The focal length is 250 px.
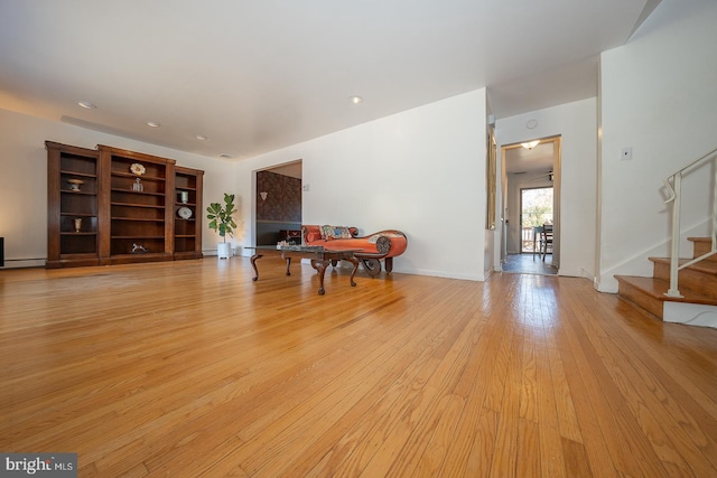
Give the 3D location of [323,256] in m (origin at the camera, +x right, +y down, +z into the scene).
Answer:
(-0.36, 0.18, 2.55)

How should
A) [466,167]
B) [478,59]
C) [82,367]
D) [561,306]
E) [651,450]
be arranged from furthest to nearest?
[466,167] → [478,59] → [561,306] → [82,367] → [651,450]

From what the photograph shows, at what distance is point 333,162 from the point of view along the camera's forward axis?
15.5 feet

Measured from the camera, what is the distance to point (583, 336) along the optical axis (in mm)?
1440

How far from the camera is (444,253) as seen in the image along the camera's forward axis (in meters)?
3.52

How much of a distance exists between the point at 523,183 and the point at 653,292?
24.1 ft

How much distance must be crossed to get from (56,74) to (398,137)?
14.1 feet

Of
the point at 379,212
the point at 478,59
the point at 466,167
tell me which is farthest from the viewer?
the point at 379,212

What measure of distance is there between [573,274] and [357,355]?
3895mm

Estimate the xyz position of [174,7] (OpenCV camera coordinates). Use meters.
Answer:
(-1.50, -1.89, 2.06)

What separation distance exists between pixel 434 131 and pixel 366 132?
3.88 ft

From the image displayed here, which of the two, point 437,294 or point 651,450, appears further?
point 437,294

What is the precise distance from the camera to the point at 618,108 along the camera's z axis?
8.41ft

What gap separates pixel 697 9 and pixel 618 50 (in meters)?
0.54

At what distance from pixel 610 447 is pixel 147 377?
1535 mm

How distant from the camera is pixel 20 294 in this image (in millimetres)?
2320

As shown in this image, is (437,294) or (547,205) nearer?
(437,294)

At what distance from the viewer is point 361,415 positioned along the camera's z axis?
79cm

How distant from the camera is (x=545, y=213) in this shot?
852 cm

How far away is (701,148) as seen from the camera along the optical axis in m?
2.30

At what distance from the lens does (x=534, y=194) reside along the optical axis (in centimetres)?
830

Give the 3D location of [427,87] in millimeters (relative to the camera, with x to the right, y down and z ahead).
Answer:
(879, -1929, 3230)

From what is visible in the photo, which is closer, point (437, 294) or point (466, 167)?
point (437, 294)
